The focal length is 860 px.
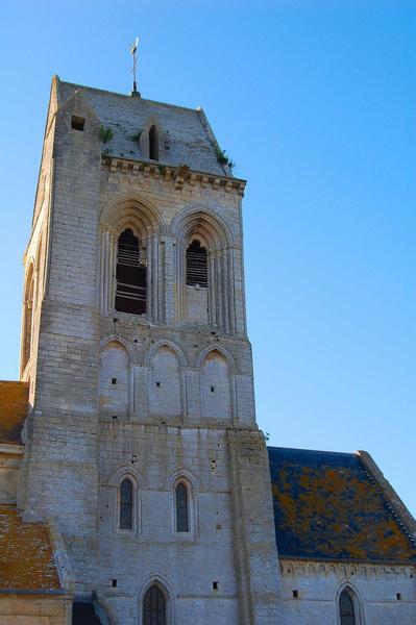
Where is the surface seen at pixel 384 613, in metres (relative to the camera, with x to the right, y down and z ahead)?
(5.31, 9.06, 25.98)

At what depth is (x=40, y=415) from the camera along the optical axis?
77.8ft

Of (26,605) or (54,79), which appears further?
(54,79)

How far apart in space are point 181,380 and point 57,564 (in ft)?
26.4

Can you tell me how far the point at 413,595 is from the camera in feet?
87.1

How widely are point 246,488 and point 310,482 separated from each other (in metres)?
5.46

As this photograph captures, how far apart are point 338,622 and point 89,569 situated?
803 cm

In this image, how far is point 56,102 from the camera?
31.1m

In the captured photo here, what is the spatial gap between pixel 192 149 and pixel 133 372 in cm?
1001

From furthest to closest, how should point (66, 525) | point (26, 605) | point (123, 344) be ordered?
point (123, 344) → point (66, 525) → point (26, 605)

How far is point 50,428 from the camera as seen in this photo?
23.6 metres

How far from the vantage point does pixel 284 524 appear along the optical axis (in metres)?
27.3

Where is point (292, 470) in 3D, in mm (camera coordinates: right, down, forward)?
(2976, 5566, 30406)

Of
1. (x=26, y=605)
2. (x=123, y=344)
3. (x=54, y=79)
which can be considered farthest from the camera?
(x=54, y=79)

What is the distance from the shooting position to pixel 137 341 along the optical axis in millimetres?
26703

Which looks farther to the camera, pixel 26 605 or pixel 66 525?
pixel 66 525

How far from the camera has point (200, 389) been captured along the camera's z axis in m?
26.8

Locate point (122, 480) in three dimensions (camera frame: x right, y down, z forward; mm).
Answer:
(-2434, 4793, 24562)

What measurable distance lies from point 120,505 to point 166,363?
483 centimetres

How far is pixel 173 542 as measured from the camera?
953 inches

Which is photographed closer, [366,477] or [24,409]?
[24,409]

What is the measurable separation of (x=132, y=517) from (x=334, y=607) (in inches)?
262

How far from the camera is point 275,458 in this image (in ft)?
101
